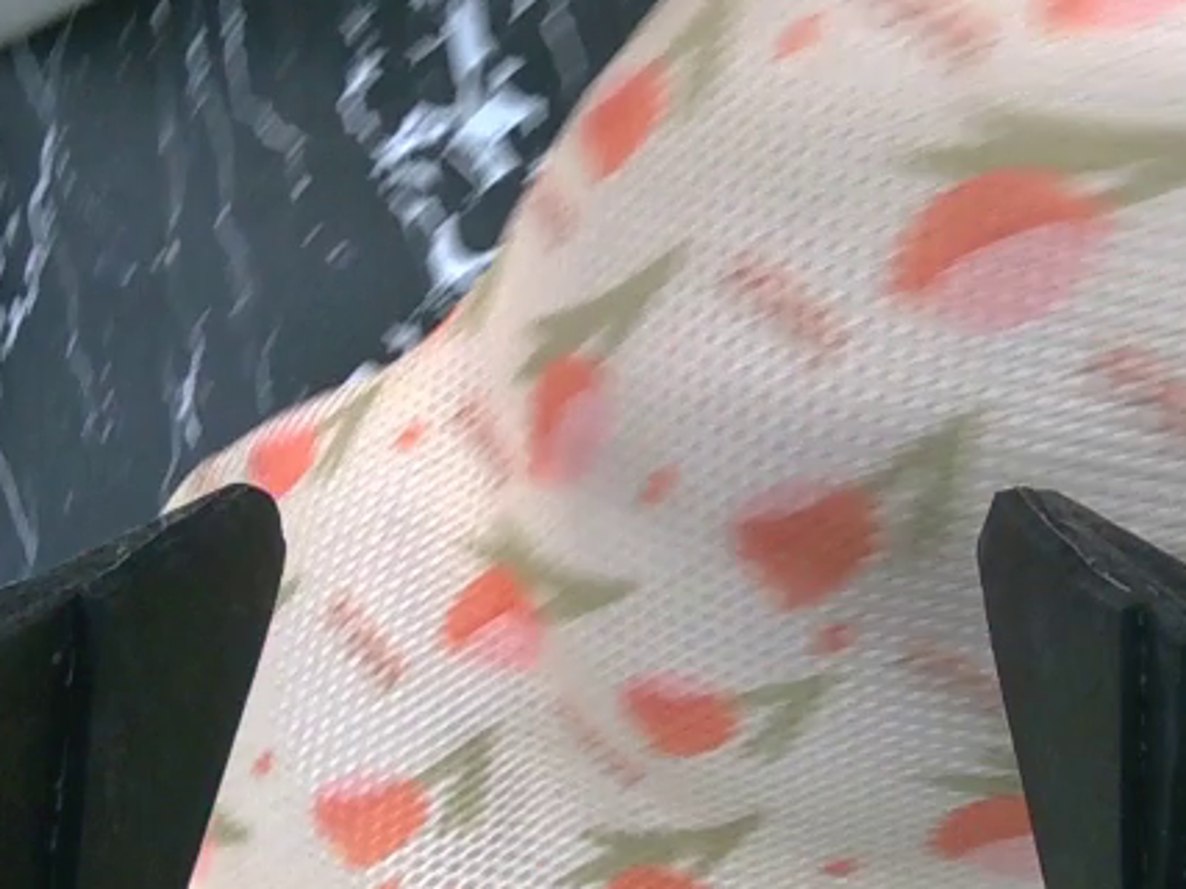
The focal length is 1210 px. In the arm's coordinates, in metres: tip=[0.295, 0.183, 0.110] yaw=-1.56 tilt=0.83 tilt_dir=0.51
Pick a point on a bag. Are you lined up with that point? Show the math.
Bag: pixel (962, 362)
Spot straight below the gripper: (757, 442)
Error right in the image ≈ 0.031 m
Error up in the image ≈ 0.015 m
Image right, in the arm's axes = (cos(yaw), sin(yaw)) = (cos(-1.56), sin(-1.56)) = (0.011, -1.000)
Image up, in the arm's axes = (-sin(yaw), cos(yaw)) = (1.000, 0.011)
Move = error right × image right + error up × image up = 0.031 × (0.011, -1.000) + 0.015 × (1.000, 0.011) = (0.015, -0.031) m
Target = tip + move = (0.295, 0.183) + (0.015, -0.031) = (0.310, 0.152) m
Length of the move = √(0.015² + (-0.031)²) = 0.034 m
Lined up (within 0.02 m)? 0.034 ≥ 0.02, so no
